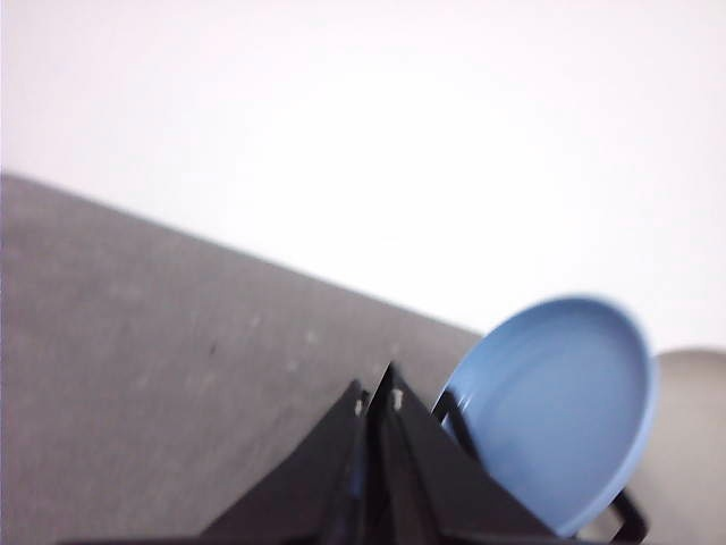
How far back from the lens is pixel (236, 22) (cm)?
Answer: Roughly 64.0 centimetres.
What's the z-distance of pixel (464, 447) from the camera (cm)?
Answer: Pixel (464, 447) sits about 36.9 centimetres away.
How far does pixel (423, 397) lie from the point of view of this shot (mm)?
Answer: Estimated at 565 millimetres.
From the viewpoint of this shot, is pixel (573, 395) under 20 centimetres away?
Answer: No.
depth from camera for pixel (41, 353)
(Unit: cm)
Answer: Its depth is about 39.3 centimetres.
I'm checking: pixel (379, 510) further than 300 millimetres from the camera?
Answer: No.
